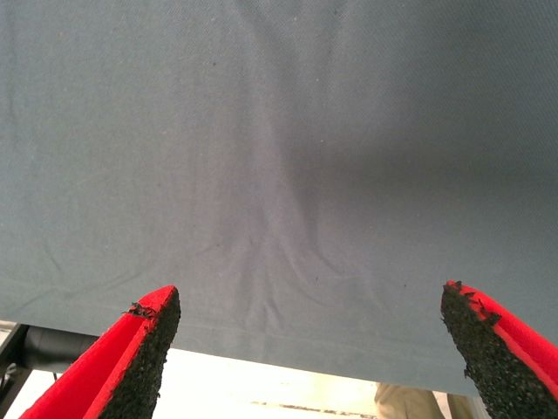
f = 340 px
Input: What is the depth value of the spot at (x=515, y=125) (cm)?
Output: It's 16.2 centimeters away.
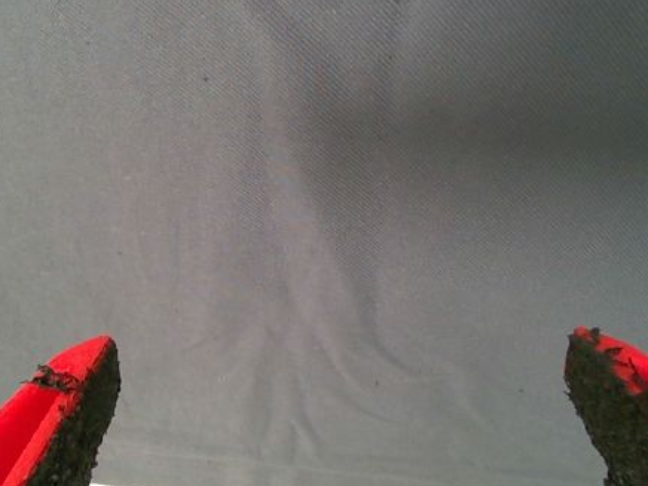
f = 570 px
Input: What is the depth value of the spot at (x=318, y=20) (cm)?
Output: It's 15.2 centimeters away.
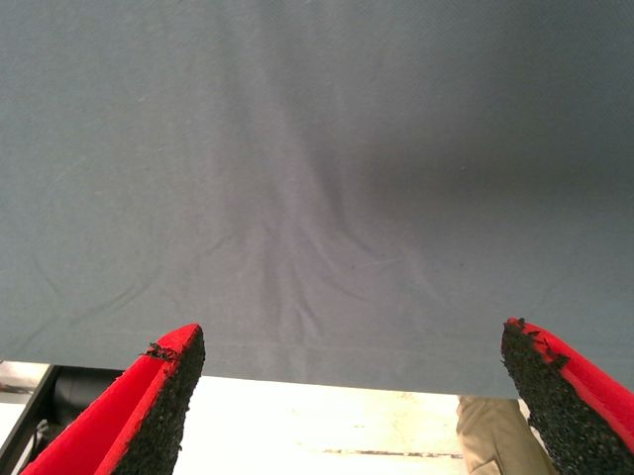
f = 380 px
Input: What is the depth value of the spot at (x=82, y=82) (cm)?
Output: It's 16.4 centimeters away.
